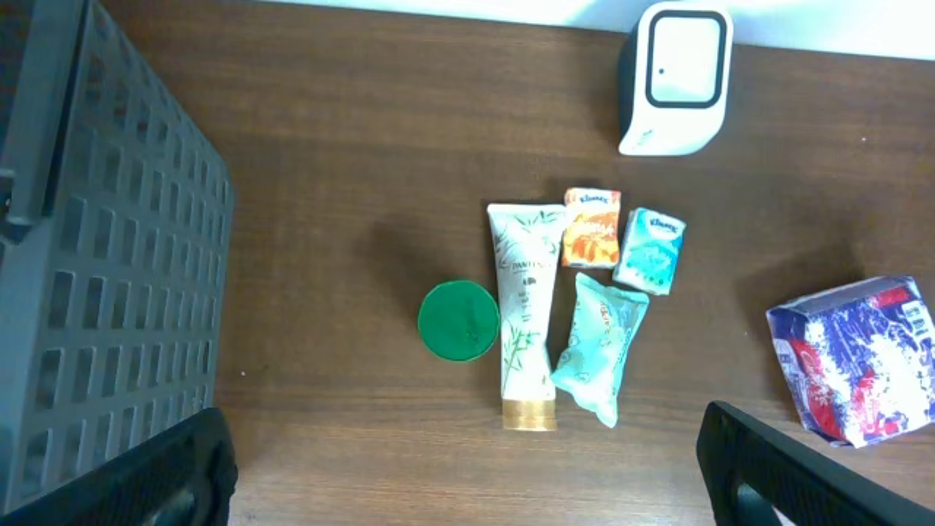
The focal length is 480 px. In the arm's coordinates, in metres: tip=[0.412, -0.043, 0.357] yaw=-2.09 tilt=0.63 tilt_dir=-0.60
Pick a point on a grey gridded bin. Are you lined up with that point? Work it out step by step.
Grey gridded bin: pixel (114, 263)
Where the gripper would land if lowered straight down: (443, 365)
Error right in the picture ≈ -0.191 m
Error up in the picture ≈ 0.060 m
Picture right, in the arm's axes = (cos(yaw), sin(yaw)) = (cos(-2.09), sin(-2.09)) = (-0.496, -0.868)
Picture up, in the arm's axes = (-sin(yaw), cos(yaw)) = (0.868, -0.496)
Move = error right · picture right + error up · picture up = -0.191 · (-0.496, -0.868) + 0.060 · (0.868, -0.496) = (0.147, 0.136) m
Goal = tip + move = (0.412, -0.043) + (0.147, 0.136) = (0.559, 0.093) m
Length of the move = √(0.147² + 0.136²) = 0.200 m
Lined up (within 0.02 m)? 0.200 ≥ 0.02, so no
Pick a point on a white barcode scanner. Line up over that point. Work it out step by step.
White barcode scanner: pixel (674, 67)
Where the gripper would land if lowered straight down: (443, 365)
Error right in the picture ≈ 0.205 m
Error up in the picture ≈ 0.273 m
Picture right, in the arm's axes = (cos(yaw), sin(yaw)) = (cos(-2.09), sin(-2.09)) = (-0.496, -0.868)
Picture up, in the arm's axes = (-sin(yaw), cos(yaw)) = (0.868, -0.496)
Move = error right · picture right + error up · picture up = 0.205 · (-0.496, -0.868) + 0.273 · (0.868, -0.496) = (0.135, -0.313) m
Goal = tip + move = (0.412, -0.043) + (0.135, -0.313) = (0.547, -0.356) m
Length of the move = √(0.135² + (-0.313)²) = 0.341 m
Lined up before moving (within 0.02 m)? 0.341 ≥ 0.02, so no
